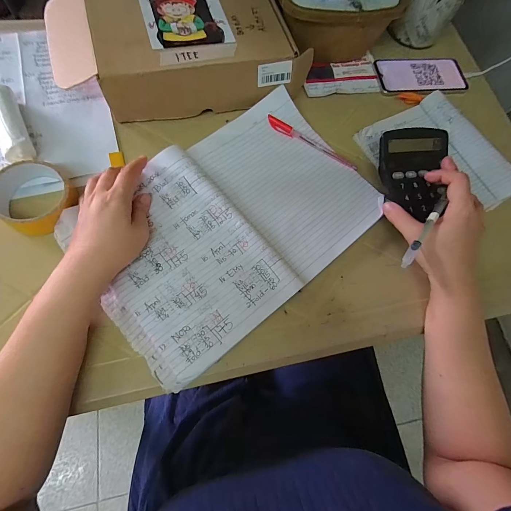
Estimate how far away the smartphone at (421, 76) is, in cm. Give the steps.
Edges: (377, 77), (463, 74)
Physical size across the line of sight ≈ 14.9 cm
Size in the image = √((463 − 377)² + (77 − 74)²) = 86 px
Focal length ≈ 280 px
Depth = focal length × physical size ÷ size in the image = 280 × 14.9 ÷ 86 = 48.5 cm
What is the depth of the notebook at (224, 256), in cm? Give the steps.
Edges: (112, 320), (323, 140)
Physical size across the line of sight ≈ 36.1 cm
Size in the image = √((323 − 112)² + (320 − 140)²) = 277 px
Depth = focal length × physical size ÷ size in the image = 280 × 36.1 ÷ 277 = 36.5 cm
